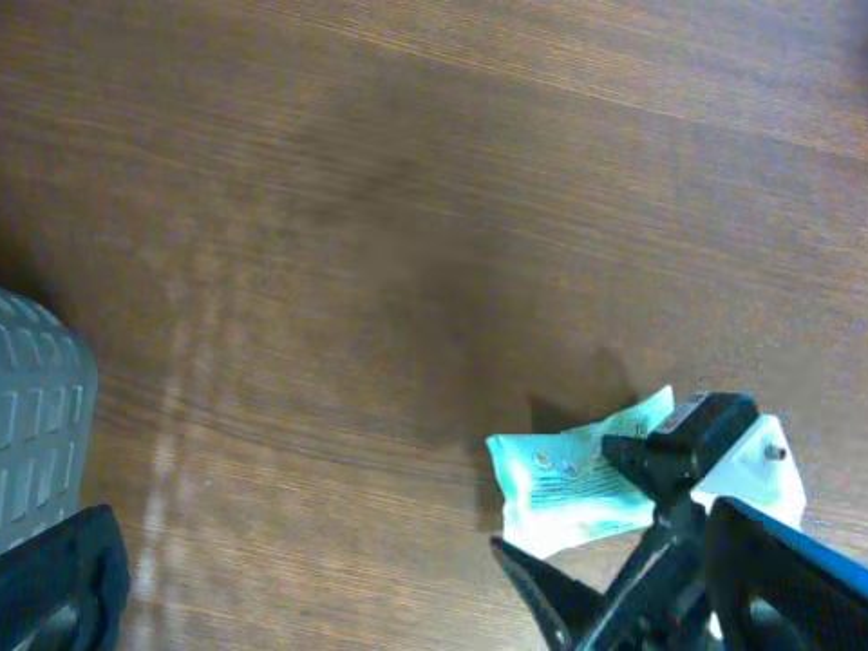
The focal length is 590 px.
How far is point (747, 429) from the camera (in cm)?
21.4
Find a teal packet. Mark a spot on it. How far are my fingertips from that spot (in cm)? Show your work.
Where the fingertips would meet: at (412, 534), depth ≈ 9.5 cm
Teal packet: at (574, 505), depth ≈ 33.8 cm
Forward = object depth - fingertip depth = 33.8 - 9.5 = 24.3 cm
Right of the fingertips ≈ 9.1 cm
Down from the fingertips ≈ 6.9 cm
Straight-line distance = sqrt(forward^2 + right^2 + down^2) = sqrt(24.3^2 + 9.1^2 + 6.9^2) = 26.8 cm
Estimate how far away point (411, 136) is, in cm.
38.6
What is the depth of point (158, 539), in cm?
36.2
